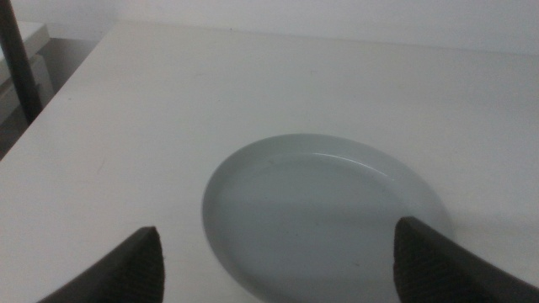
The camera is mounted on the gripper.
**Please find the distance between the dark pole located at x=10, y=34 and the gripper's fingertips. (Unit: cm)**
~37.4cm.

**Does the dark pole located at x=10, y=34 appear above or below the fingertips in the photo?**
Above.

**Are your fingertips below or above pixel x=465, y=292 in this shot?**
Above.

